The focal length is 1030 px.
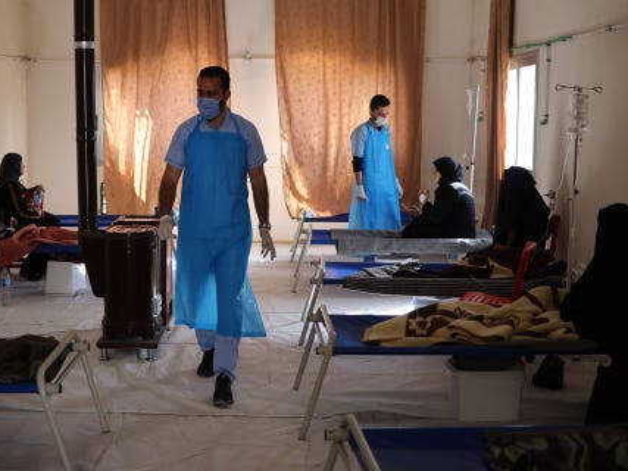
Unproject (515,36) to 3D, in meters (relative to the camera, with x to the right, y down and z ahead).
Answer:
(1.52, -1.50, 7.90)

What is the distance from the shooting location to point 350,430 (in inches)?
109

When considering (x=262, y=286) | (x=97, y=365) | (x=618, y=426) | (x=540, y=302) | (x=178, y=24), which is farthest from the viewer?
(x=178, y=24)

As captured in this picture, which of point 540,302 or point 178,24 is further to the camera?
point 178,24

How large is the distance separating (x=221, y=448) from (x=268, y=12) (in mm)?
6247

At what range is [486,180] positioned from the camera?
26.6 feet

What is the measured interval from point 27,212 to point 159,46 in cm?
250

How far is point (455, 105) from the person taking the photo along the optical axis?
31.6 ft

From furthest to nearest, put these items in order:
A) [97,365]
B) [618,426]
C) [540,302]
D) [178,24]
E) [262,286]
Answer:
[178,24] → [262,286] → [97,365] → [540,302] → [618,426]

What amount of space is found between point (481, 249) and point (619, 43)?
1.47m

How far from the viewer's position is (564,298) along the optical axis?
14.6 feet

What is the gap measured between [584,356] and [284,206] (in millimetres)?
6150

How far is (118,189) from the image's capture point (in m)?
9.57

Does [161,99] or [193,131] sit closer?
[193,131]

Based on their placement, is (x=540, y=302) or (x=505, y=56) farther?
(x=505, y=56)

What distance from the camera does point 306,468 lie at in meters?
3.85

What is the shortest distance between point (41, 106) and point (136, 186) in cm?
115

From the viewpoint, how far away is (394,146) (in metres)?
9.51

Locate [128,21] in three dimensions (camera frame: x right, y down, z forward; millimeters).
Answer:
(-1682, -1945, 9308)

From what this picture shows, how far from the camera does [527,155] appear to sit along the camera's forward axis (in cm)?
804

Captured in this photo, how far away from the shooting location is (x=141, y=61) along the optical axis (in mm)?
9338

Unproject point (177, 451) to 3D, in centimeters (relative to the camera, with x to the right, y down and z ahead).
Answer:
(-53, 84, 402)

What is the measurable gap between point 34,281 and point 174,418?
146 inches
